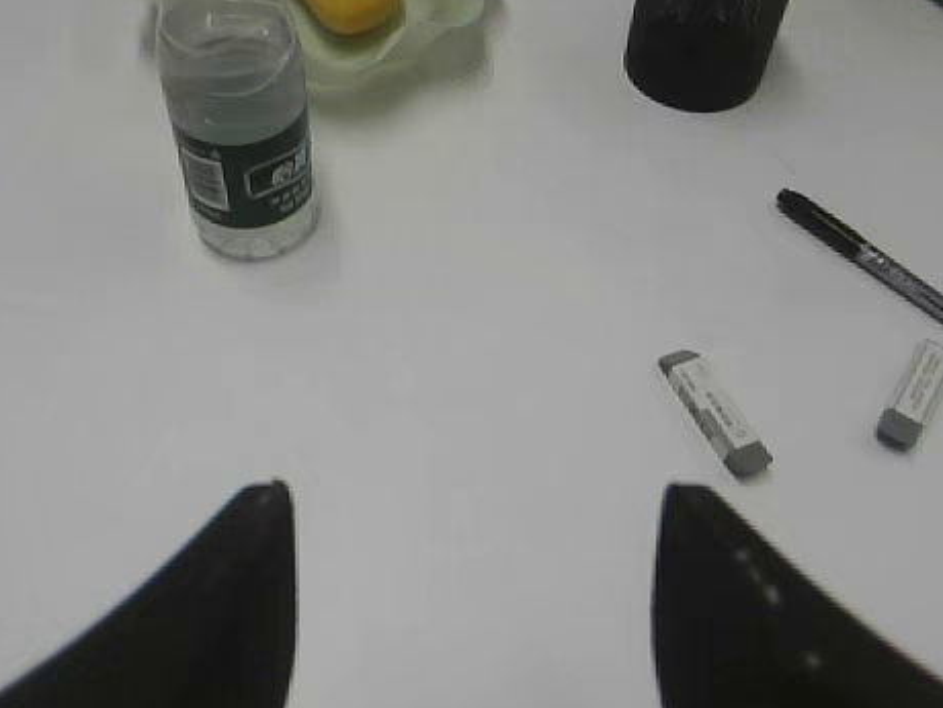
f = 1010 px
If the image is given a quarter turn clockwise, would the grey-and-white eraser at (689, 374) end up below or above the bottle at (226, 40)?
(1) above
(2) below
(2) below
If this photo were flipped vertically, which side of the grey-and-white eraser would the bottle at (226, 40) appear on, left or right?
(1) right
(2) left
(2) left
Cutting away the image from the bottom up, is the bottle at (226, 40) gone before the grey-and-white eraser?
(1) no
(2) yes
(1) no
